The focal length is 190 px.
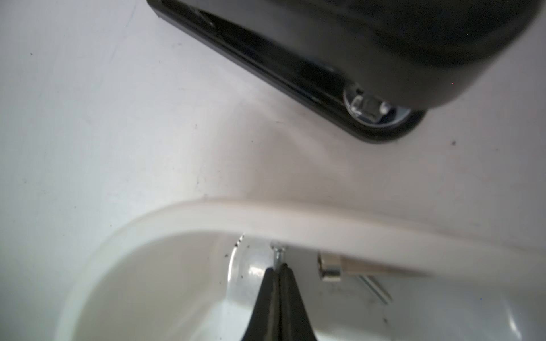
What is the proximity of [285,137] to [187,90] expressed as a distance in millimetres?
63

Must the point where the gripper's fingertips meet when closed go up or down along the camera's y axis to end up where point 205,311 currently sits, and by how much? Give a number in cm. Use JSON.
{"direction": "down", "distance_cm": 2.4}

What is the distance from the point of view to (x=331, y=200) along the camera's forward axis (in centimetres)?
9.5

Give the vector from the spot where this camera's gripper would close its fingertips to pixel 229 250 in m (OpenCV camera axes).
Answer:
(-0.024, -0.009, 0.010)

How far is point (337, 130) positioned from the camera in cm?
9.4

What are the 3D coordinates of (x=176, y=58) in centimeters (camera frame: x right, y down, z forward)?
(-5.7, -6.1, 11.2)

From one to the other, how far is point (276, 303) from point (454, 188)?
88mm

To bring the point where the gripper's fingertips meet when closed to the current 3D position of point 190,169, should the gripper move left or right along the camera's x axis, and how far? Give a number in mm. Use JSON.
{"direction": "left", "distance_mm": 49}

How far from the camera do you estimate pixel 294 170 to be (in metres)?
0.099

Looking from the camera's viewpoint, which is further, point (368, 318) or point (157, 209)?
point (157, 209)

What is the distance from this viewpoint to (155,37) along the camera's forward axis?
0.115m

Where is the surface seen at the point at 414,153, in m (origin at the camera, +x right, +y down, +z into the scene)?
(0.064, -0.007, 0.086)

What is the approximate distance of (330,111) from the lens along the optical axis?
0.287ft

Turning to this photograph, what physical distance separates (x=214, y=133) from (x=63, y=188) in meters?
0.124

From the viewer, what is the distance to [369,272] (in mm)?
87

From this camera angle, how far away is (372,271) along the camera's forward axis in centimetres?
8.7

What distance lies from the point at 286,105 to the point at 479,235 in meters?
0.101

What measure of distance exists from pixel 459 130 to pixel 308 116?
6.4 cm

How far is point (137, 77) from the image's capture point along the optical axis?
0.119 meters

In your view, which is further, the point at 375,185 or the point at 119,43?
the point at 119,43

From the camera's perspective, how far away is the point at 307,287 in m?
0.097

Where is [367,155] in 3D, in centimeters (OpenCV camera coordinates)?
(4.5, -0.6, 9.1)

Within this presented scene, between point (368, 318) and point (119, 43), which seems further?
point (119, 43)

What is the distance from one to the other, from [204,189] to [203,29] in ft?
0.261

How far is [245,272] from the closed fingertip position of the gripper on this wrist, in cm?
1.8
